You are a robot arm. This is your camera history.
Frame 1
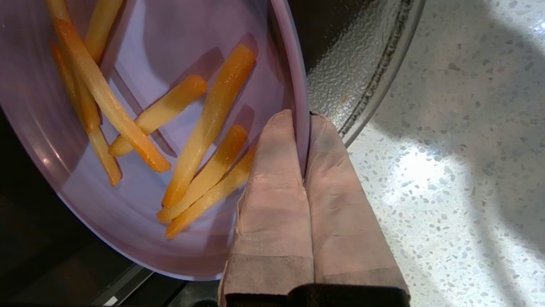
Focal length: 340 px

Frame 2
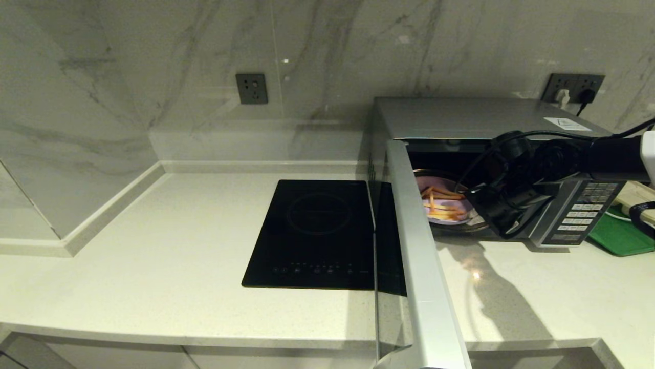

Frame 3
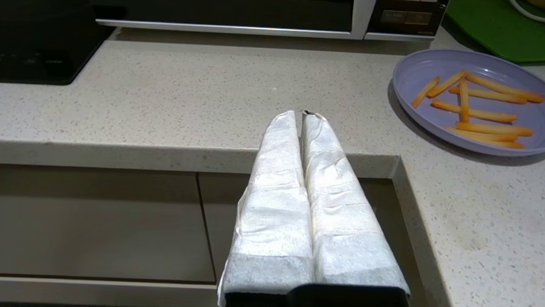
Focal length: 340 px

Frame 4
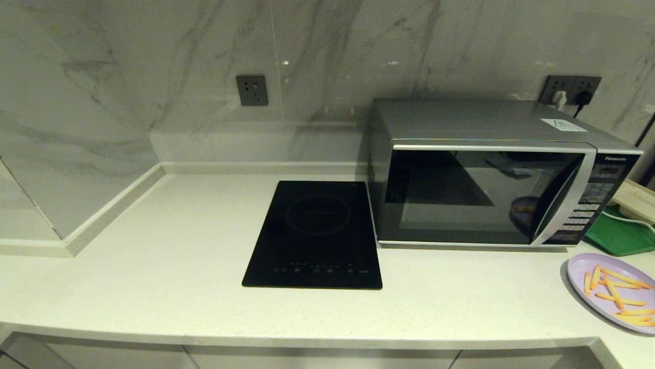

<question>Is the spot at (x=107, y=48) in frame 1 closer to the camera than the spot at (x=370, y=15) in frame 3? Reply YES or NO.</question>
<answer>YES</answer>
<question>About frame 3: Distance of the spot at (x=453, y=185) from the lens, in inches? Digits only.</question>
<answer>12.6</answer>
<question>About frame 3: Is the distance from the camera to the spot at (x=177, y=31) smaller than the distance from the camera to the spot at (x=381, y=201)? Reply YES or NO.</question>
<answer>NO</answer>
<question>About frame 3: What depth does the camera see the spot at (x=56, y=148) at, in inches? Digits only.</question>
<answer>13.7</answer>
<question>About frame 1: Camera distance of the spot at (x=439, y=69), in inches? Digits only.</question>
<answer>6.3</answer>
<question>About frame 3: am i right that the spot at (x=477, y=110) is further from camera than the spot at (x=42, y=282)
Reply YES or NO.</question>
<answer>NO</answer>
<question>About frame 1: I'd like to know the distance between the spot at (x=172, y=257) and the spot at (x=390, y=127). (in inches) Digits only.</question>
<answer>5.4</answer>
